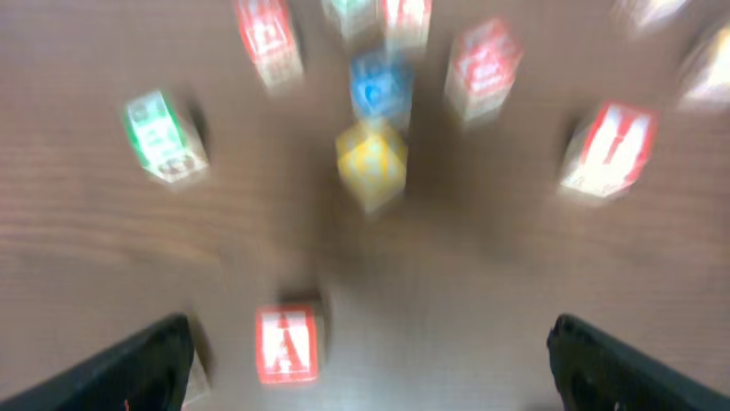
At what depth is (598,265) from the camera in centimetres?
22.4

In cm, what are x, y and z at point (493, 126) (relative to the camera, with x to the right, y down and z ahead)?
(8.5, -5.4, 25.0)

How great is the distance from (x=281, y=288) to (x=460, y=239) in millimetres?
116

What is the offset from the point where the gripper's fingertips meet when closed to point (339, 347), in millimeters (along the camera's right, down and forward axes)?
(-16, 50, 124)

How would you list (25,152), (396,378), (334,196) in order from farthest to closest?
(25,152)
(334,196)
(396,378)

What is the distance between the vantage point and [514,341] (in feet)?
0.706

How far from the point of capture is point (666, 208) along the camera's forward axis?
0.230m

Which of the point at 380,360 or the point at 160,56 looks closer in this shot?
the point at 380,360

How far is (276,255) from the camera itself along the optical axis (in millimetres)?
235

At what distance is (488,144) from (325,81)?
0.401ft

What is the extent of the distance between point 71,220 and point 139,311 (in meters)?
0.082

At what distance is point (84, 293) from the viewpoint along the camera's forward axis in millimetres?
235

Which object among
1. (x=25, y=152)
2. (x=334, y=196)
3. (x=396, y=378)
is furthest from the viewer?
(x=25, y=152)

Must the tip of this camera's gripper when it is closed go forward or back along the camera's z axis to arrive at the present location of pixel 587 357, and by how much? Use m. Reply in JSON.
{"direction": "back", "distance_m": 0.018}

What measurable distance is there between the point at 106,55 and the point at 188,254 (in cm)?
17.5

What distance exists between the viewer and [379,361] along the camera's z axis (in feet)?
0.710

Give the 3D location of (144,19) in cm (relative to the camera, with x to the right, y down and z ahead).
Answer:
(-17.6, -14.6, 28.8)

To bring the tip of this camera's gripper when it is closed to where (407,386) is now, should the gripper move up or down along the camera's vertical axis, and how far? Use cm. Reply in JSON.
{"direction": "down", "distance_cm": 7.0}

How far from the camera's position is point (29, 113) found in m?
0.272

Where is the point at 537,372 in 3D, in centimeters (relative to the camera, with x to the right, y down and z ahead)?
(9.7, 9.5, 21.0)

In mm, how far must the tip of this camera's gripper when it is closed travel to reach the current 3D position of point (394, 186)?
134

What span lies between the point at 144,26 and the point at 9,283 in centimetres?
20.5

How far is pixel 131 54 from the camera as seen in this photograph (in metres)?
0.281

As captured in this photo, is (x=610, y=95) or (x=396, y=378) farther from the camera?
(x=610, y=95)

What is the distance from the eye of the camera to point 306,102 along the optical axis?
0.859 feet

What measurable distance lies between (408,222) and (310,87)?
0.120 meters

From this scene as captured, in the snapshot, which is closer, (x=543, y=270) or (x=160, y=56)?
(x=543, y=270)
